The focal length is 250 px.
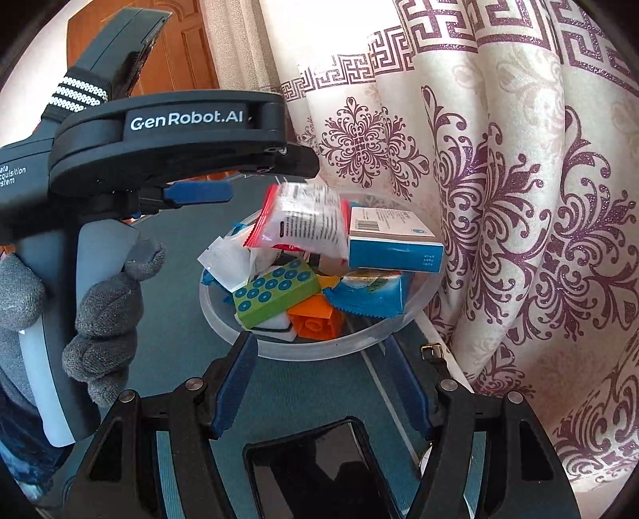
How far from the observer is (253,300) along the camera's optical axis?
162 millimetres

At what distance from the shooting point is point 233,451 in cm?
12.3

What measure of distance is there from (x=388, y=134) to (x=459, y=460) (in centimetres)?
27.2

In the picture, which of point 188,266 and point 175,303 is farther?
point 188,266

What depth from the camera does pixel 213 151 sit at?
67mm

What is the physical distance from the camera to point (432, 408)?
6.4cm

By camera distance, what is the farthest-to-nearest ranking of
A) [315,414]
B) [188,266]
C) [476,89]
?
[188,266] → [315,414] → [476,89]

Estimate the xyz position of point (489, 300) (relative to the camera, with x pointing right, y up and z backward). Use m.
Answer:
(0.094, -0.016, -0.113)

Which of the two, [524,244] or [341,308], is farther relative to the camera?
[341,308]

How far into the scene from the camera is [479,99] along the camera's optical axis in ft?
0.266

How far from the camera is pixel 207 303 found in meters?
0.184

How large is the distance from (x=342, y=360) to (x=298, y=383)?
35 mm

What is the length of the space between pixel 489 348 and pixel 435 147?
13.4cm

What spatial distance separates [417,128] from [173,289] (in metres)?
0.327

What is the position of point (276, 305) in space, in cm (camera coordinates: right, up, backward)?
(-2.9, -2.3, -16.1)

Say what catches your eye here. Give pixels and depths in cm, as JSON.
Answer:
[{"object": "orange brick", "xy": [316, 323], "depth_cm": 16.9}, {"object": "green studded brick", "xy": [276, 292], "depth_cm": 16.3}, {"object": "blue wrapper", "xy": [372, 300], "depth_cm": 14.4}, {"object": "patterned curtain", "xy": [519, 200], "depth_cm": 7.5}, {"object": "packet", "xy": [308, 220], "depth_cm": 15.2}, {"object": "bowl", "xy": [360, 339], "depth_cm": 13.6}]

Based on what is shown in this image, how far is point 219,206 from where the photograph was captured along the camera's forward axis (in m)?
0.437

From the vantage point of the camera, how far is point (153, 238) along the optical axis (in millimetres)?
409
